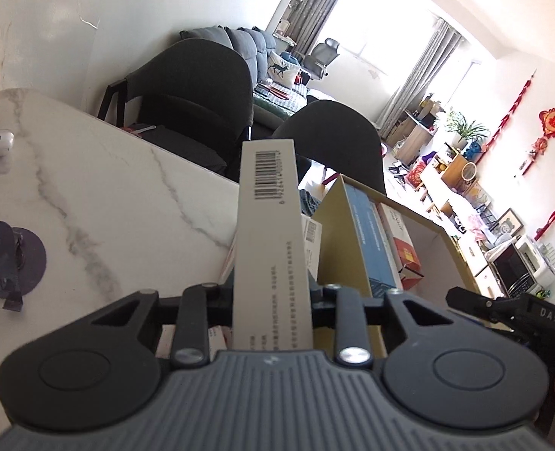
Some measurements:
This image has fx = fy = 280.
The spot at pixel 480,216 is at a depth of 2.40 m.
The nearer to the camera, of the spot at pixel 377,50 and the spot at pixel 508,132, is the spot at pixel 508,132.
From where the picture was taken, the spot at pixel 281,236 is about 0.12 m away.
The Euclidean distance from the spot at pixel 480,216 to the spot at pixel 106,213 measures 3.14 m.
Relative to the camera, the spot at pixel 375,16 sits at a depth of 3.32 m.
